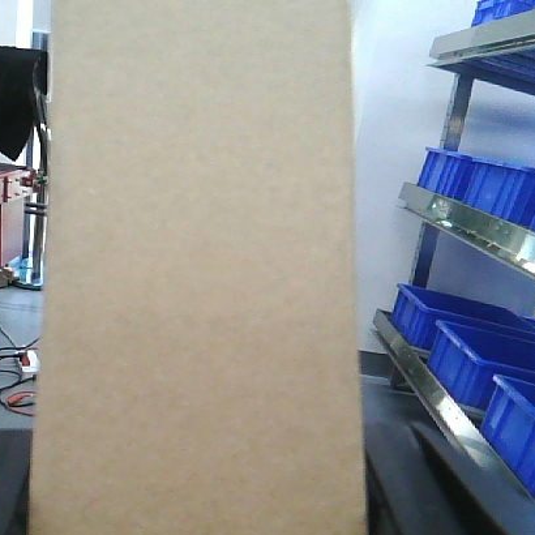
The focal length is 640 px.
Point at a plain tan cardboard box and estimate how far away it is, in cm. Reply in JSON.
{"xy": [196, 300], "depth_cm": 8.7}
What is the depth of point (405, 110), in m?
2.583
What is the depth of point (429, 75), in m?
2.531
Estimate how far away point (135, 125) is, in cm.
9.1
